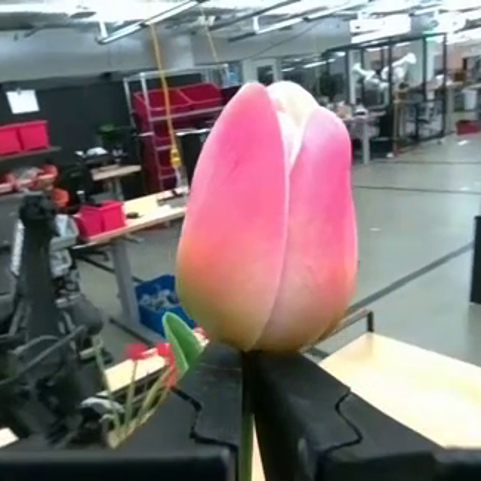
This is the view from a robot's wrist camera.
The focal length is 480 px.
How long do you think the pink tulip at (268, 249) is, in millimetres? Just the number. 49
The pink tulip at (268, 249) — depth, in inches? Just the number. 3.3
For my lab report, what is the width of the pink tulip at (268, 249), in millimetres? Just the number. 32
